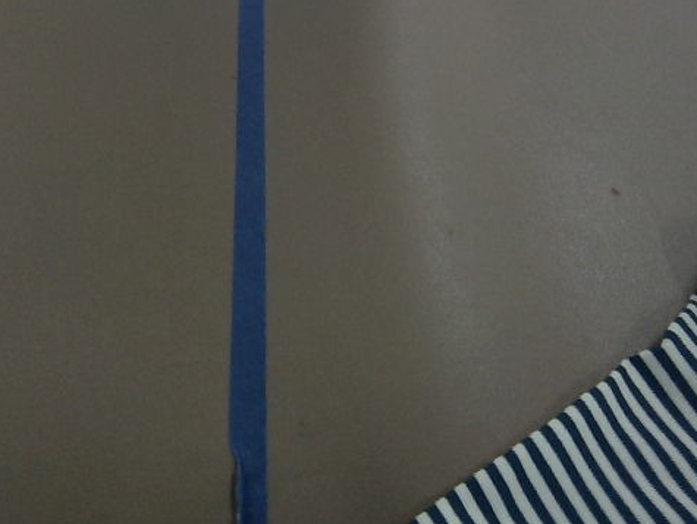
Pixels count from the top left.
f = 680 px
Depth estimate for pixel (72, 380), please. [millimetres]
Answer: 185
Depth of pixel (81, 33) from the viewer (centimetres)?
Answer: 25.2
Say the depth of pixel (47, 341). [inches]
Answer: 7.5
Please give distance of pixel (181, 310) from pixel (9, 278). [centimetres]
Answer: 5.3
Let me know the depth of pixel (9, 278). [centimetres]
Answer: 19.9
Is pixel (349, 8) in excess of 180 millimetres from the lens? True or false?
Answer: true
